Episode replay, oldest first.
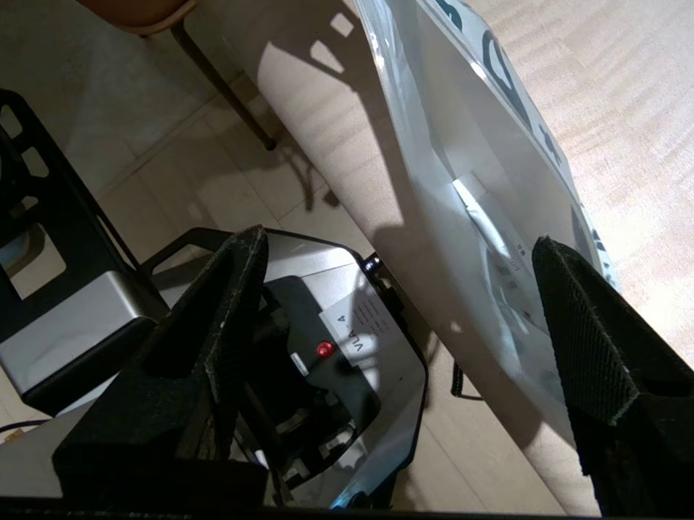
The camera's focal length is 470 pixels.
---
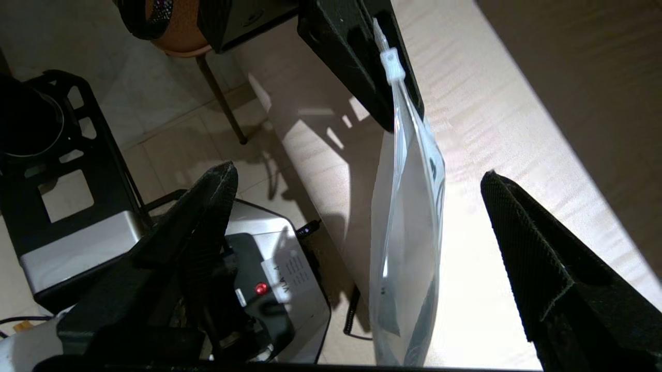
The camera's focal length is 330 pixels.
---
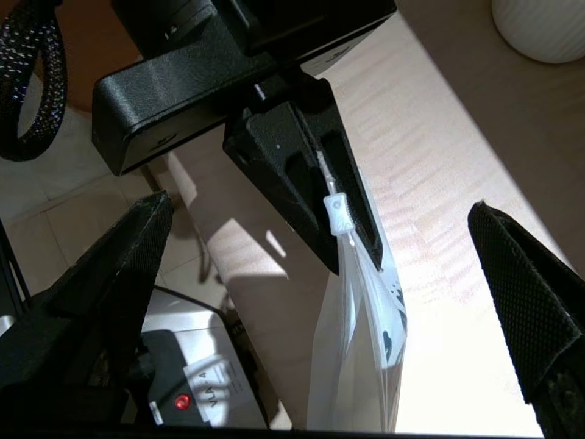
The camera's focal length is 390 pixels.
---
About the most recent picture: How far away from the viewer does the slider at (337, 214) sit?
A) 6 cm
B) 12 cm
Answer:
B
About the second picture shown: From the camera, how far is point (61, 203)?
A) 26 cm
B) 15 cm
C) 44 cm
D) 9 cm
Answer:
C
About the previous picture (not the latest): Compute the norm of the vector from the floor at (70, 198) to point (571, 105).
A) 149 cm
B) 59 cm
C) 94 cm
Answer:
B
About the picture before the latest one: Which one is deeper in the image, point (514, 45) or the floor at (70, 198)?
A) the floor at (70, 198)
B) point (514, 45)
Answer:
A
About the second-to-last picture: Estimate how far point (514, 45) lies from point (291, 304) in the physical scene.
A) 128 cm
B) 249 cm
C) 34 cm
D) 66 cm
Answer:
D
